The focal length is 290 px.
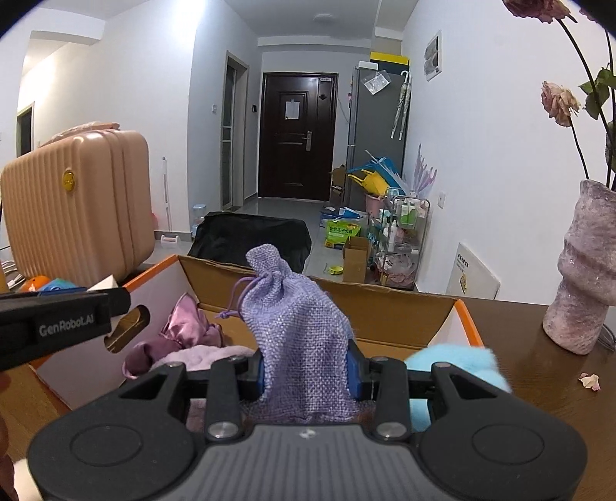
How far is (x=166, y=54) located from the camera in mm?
1801

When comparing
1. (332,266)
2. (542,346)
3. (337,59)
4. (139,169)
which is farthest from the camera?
(337,59)

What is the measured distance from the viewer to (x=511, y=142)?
750mm

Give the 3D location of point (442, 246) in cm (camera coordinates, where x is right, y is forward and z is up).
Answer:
(74.7, 148.2, 17.9)

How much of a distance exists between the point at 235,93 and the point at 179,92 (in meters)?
1.45

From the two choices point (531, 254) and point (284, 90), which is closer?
point (531, 254)

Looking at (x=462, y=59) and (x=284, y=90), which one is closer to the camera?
(x=462, y=59)

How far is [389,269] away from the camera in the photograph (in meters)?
1.95

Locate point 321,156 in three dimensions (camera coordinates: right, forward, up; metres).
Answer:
(0.191, 4.178, 1.888)

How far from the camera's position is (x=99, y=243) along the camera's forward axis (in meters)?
0.30

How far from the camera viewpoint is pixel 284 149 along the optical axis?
13.734ft

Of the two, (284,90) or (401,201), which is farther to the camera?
(284,90)

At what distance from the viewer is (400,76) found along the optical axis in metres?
2.14

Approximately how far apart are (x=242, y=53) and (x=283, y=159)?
1.85 metres

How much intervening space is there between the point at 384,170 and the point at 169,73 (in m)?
2.15

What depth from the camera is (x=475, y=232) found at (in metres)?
1.08

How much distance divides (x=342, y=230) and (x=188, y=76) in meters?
2.02

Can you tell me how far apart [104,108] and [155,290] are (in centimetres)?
319.6

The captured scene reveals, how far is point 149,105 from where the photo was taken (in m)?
2.03

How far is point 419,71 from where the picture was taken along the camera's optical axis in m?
1.83

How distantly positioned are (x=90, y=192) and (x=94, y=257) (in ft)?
0.28

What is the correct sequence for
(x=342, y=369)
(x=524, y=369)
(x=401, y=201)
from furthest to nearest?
1. (x=401, y=201)
2. (x=524, y=369)
3. (x=342, y=369)

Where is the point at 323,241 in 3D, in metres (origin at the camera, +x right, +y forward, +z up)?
(0.142, 2.777, 0.355)
